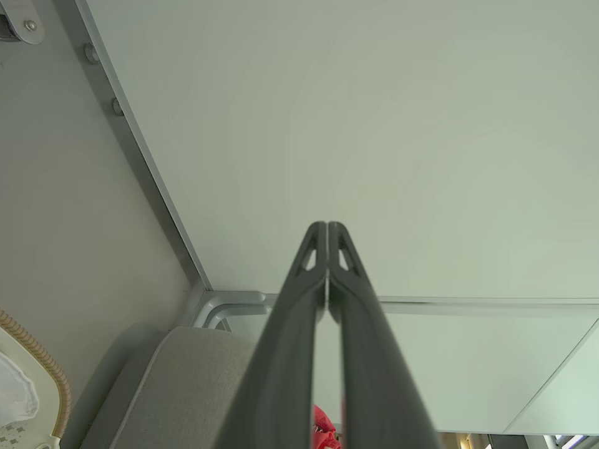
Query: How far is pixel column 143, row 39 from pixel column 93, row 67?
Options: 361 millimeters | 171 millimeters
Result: 171 millimeters
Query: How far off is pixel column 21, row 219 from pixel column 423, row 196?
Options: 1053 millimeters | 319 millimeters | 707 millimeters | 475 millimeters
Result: 707 millimeters
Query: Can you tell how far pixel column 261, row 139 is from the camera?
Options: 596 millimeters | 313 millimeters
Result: 596 millimeters
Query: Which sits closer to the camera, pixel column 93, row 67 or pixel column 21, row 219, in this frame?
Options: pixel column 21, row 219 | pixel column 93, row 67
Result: pixel column 21, row 219
